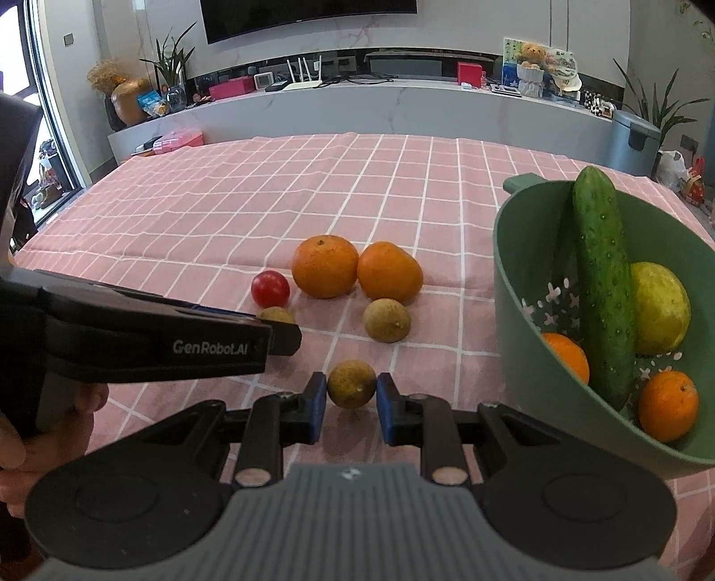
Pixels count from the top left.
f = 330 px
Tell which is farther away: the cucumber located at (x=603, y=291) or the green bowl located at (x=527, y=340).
The cucumber.
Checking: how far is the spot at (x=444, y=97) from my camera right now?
Roughly 129.8 cm.
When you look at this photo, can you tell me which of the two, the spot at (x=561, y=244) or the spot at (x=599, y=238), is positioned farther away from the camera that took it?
The spot at (x=561, y=244).
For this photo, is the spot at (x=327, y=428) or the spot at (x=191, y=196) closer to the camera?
The spot at (x=327, y=428).
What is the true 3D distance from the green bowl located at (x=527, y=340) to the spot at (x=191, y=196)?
Roughly 41.9 cm.
